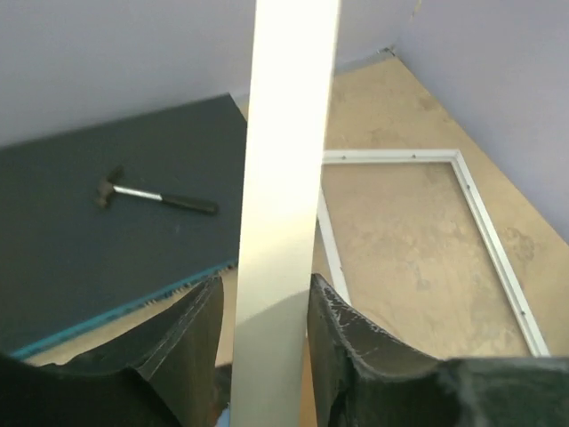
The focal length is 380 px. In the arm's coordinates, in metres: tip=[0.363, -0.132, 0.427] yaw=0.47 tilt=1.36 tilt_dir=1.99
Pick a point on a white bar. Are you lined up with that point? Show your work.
White bar: at (296, 22)
Where the gripper would land, going straight down: (264, 281)
Offset right in the image ≈ -0.004 m
Offset up in the image ≈ 0.060 m
Image right, in the arm's axes = (cos(yaw), sin(yaw)) = (cos(0.47), sin(0.47)) = (0.892, 0.453)
Image up, in the arm's axes = (-sin(yaw), cos(yaw)) = (-0.453, 0.892)
Move = offset right × image right + offset up × image up = -0.004 × (0.892, 0.453) + 0.060 × (-0.453, 0.892) = (-0.031, 0.052) m
Target = tip + move = (0.363, -0.132) + (-0.031, 0.052) = (0.332, -0.080) m
Length of the move = √((-0.031)² + 0.052²) = 0.061 m
Lined up (within 0.02 m)? 0.061 ≥ 0.02, so no
